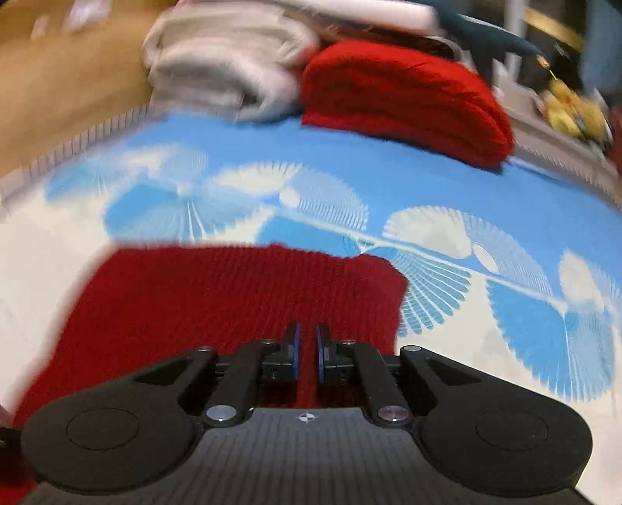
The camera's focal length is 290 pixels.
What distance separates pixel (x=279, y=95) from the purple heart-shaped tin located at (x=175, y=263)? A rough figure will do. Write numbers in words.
purple heart-shaped tin not found

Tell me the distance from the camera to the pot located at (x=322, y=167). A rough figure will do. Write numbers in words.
not in view

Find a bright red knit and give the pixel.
(x=404, y=101)

